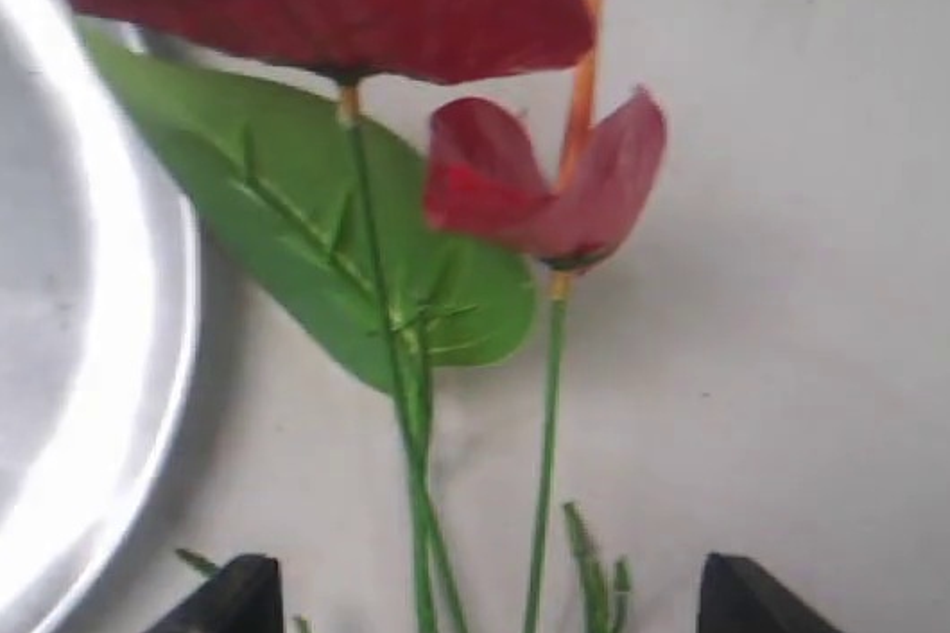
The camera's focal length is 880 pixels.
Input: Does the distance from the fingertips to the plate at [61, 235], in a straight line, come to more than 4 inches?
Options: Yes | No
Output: Yes
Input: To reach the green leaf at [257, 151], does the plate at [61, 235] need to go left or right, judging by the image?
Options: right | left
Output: right
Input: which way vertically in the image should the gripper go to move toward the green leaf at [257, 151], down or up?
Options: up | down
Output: up
